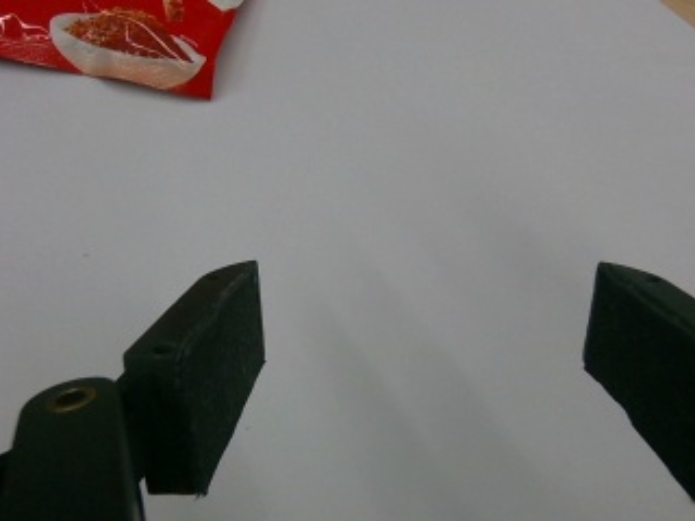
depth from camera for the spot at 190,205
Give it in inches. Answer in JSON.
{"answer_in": 8.5}
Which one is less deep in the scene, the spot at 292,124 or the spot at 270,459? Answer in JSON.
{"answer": "spot at 270,459"}
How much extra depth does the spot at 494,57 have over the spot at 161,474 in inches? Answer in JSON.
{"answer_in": 8.5}
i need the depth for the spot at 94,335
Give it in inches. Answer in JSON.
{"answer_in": 7.2}
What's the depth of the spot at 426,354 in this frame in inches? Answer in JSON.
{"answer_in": 7.5}
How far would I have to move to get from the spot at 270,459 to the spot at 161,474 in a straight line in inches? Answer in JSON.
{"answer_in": 4.1}
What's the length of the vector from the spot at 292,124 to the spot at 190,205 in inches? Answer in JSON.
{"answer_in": 2.6}
